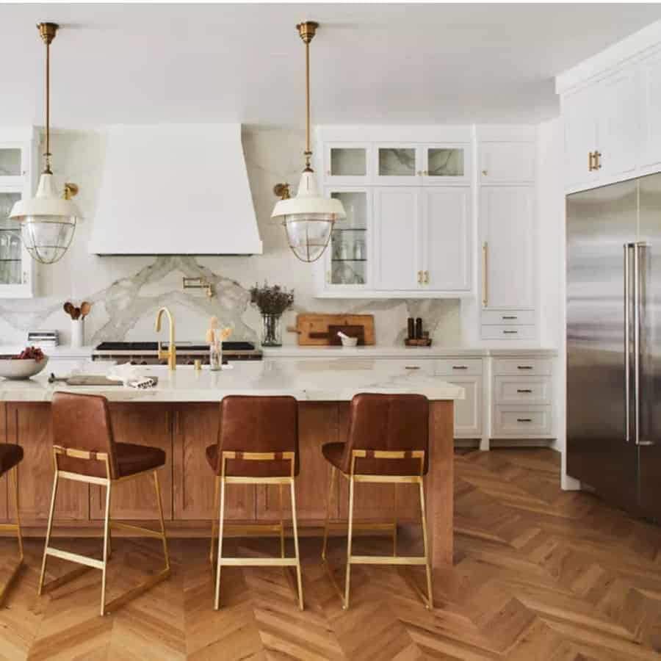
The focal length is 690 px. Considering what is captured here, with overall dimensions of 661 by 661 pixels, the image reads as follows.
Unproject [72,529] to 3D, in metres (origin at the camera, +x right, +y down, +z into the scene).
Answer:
(-1.32, 1.02, 3.54)

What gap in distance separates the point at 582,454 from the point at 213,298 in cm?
344

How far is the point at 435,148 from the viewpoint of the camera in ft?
19.8

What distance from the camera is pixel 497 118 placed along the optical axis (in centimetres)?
580

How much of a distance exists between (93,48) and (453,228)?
3.22m

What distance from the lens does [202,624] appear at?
2.72 m

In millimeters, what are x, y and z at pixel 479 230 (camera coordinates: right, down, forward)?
(1299, -865, 6020)

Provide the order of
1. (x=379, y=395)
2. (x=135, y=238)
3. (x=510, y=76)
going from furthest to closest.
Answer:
(x=135, y=238), (x=510, y=76), (x=379, y=395)

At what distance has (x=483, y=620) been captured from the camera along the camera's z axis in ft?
9.12

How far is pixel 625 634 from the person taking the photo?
267 centimetres

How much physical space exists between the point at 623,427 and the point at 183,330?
3832mm

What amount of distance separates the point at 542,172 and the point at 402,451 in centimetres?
393

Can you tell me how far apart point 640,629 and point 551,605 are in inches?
13.9

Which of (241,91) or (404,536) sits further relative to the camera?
(241,91)

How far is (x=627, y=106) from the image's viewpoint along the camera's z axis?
161 inches

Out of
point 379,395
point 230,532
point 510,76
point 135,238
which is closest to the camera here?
point 379,395

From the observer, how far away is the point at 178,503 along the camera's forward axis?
11.5 ft

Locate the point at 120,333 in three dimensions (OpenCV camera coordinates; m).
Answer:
(-1.91, 0.02, 6.28)

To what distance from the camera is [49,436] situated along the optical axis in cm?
348

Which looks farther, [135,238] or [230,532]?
[135,238]

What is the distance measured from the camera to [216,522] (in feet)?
11.7

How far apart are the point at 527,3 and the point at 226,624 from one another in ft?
11.0
